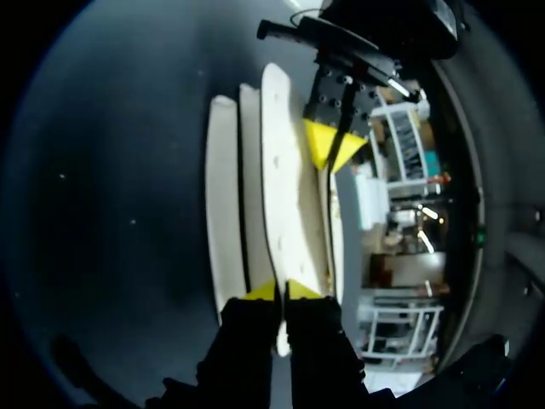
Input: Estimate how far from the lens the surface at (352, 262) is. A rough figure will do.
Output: 16 inches
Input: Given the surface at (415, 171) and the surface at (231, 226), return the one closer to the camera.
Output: the surface at (231, 226)
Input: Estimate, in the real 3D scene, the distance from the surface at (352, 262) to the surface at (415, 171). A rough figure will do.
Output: 98 inches
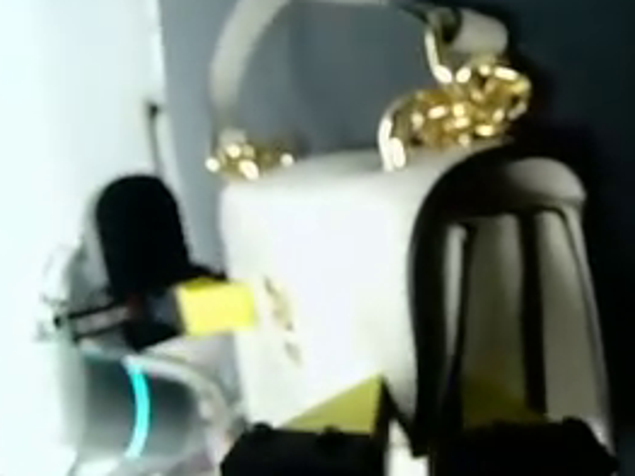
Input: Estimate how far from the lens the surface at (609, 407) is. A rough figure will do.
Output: 4 inches
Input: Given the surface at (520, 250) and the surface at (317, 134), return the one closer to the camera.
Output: the surface at (520, 250)
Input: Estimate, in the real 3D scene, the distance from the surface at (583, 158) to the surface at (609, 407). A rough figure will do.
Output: 2 inches
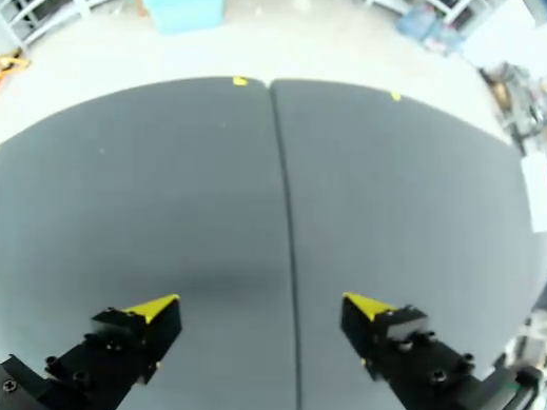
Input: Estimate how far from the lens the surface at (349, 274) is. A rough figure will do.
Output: 10 inches
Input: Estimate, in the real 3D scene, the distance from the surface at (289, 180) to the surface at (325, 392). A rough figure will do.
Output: 11 inches
